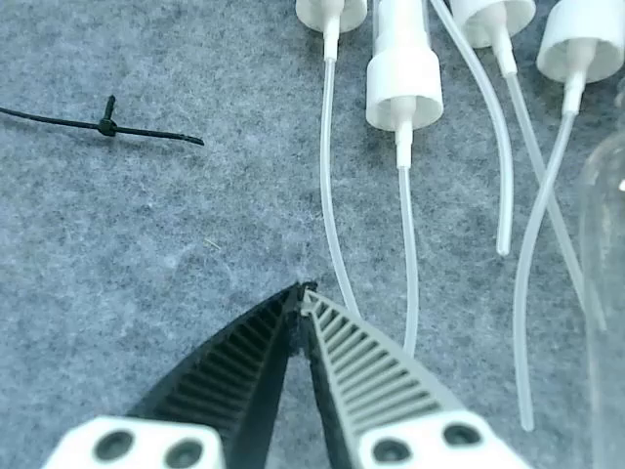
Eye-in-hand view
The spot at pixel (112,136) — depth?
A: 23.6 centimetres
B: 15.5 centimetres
B: 15.5 centimetres
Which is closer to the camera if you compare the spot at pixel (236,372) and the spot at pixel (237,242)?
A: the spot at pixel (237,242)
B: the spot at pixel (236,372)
B: the spot at pixel (236,372)
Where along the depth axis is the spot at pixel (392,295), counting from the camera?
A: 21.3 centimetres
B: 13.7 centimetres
B: 13.7 centimetres
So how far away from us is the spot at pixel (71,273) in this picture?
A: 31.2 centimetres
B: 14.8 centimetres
B: 14.8 centimetres
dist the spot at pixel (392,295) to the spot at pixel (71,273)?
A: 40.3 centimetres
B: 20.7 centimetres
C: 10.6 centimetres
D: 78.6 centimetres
C: 10.6 centimetres
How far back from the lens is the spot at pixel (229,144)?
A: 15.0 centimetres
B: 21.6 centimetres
A: 15.0 centimetres
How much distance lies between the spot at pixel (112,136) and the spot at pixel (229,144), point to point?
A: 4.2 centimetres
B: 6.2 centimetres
A: 4.2 centimetres
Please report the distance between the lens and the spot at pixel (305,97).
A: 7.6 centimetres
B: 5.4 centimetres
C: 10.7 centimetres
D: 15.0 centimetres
D: 15.0 centimetres
